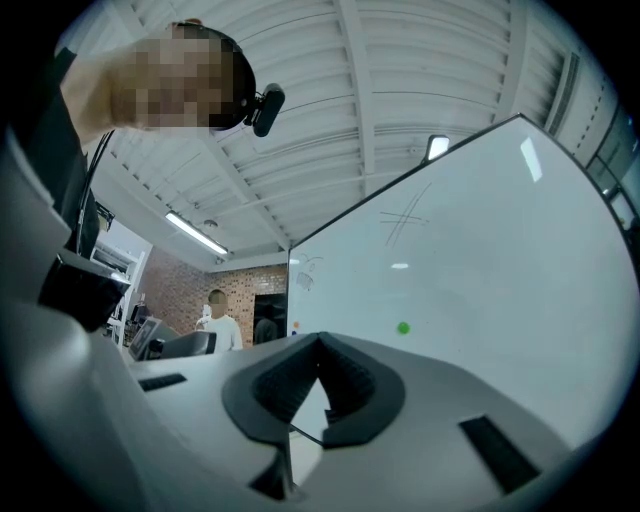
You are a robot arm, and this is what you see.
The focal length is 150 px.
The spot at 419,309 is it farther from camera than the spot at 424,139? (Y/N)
N
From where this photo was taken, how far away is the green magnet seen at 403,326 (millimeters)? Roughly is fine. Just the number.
328
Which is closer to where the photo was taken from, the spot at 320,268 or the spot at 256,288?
spot at 320,268
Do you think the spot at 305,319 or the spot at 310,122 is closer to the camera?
spot at 305,319
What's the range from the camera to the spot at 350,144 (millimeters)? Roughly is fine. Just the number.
1375
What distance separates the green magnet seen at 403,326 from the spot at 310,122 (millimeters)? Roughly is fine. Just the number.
1696
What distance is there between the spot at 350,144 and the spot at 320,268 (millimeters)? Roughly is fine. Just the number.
1469
